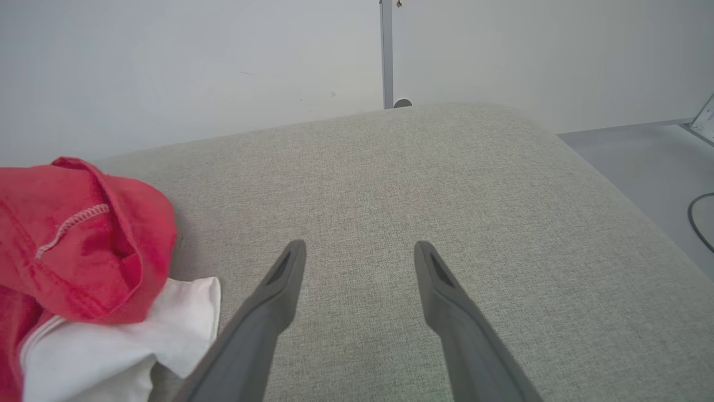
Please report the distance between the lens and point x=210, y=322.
Its depth is about 0.172 meters.
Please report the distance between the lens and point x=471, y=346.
Its depth is about 0.066 meters.
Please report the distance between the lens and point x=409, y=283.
Its depth is about 0.186 meters.
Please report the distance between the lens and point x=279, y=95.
Its depth is about 0.525 meters.
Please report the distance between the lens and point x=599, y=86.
Its depth is about 0.656 meters.
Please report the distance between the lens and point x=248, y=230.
Its depth is about 0.225 meters.
